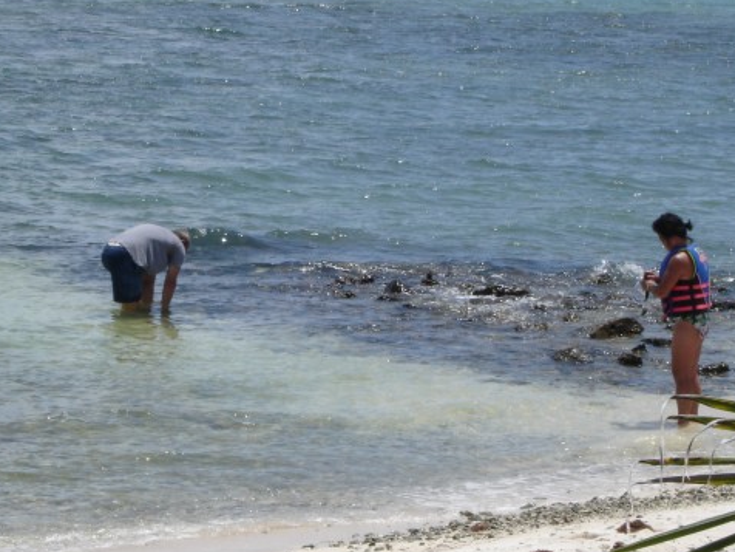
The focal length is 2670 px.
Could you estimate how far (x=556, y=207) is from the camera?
3114 centimetres

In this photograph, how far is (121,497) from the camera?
14.5 metres

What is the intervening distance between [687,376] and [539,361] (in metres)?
3.27

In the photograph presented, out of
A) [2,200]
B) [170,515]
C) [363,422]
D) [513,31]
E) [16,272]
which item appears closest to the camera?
[170,515]

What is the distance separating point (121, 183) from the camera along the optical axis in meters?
31.3

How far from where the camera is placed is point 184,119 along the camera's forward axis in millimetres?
39985

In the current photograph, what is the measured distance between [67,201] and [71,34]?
3008 centimetres

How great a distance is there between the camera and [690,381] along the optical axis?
55.8 feet

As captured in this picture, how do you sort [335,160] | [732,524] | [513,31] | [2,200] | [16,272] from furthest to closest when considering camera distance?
[513,31]
[335,160]
[2,200]
[16,272]
[732,524]

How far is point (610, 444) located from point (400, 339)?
4.24 m

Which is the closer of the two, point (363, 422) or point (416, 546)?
point (416, 546)

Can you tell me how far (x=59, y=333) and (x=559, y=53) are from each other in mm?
41725

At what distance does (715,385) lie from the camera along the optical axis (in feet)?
63.8

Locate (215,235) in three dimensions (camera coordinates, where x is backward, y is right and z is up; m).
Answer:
(-26.91, -1.54, 0.41)

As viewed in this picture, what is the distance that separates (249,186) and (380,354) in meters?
12.1

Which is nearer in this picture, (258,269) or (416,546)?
(416,546)

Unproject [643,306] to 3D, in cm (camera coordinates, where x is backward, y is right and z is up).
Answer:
(-2347, 242, -27)

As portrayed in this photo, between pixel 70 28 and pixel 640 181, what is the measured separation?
29048 mm

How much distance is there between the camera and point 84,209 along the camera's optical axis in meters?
28.8

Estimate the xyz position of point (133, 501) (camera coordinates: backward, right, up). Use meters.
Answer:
(-14.43, -1.27, -1.22)

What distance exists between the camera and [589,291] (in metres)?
24.4

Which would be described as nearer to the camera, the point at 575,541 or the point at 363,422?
the point at 575,541

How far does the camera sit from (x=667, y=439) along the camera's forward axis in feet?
55.4
